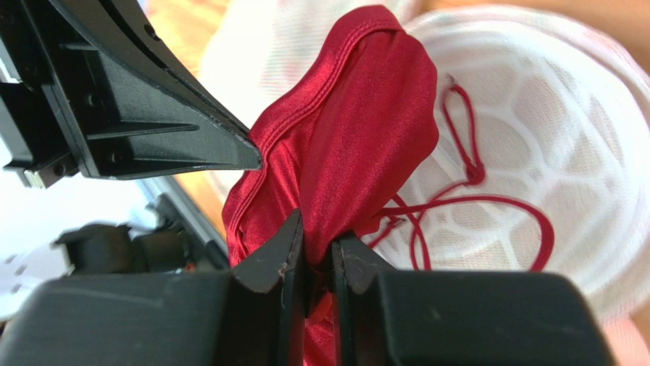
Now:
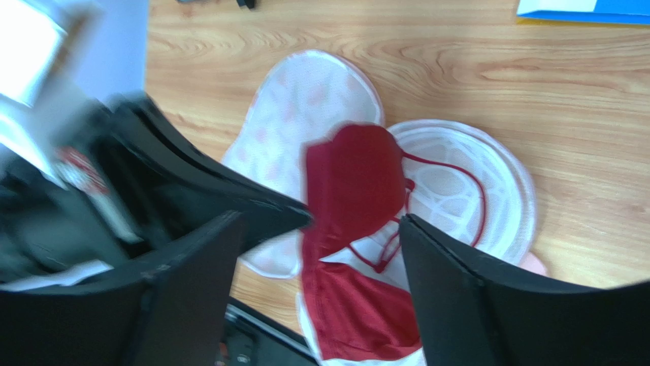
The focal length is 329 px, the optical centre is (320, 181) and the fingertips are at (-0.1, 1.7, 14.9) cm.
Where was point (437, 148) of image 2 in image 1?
[501, 70]
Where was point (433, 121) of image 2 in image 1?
[509, 11]
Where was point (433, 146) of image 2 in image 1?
[494, 65]
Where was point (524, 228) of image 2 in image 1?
[640, 277]
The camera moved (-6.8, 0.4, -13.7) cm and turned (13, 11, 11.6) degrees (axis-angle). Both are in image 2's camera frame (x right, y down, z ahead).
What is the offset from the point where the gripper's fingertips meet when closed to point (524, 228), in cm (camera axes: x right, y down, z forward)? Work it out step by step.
Same point in image 1: (640, 277)
Lens distortion: small
Corrected for the turn = (640, 277) rotated by (-13, -11, -11.6) degrees = (569, 285)
Disparity in y = 285 - 228 = 57 px
Pixels from centre = 285 - 181 = 104 px
Depth = (focal length * move down - pixels from centre * move ahead) / disparity = (329 * 0.4 - 104 * (-13.7)) / 57 = (131.6 - (-1424.8)) / 57 = 1556.4 / 57 = 27.3 cm
Right of the camera ~ 17.2 cm
Down from the camera ~ 3.9 cm
Offset = (right, down, depth) - fingertips = (17.2, 3.9, 27.3) - (-0.1, 1.7, 14.9) = (17.3, 2.2, 12.4) cm
Would closing now pinch that exact spot? no
